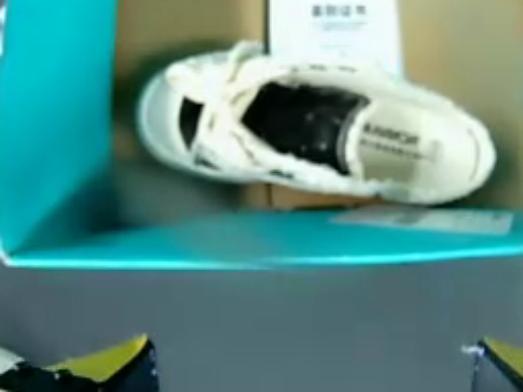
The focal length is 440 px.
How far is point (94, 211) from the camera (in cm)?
31.0
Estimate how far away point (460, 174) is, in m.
0.303
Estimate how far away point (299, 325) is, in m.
0.348
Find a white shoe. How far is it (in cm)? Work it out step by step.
Location: (244, 115)
Opposite edges: (309, 189), (325, 61)
Apparent size = √((325 - 309)² + (189 - 61)²) = 129 px
Actual size ≈ 7.9 cm
Distance = focal length × actual size / apparent size = 440 × 7.9 / 129 = 26.9 cm
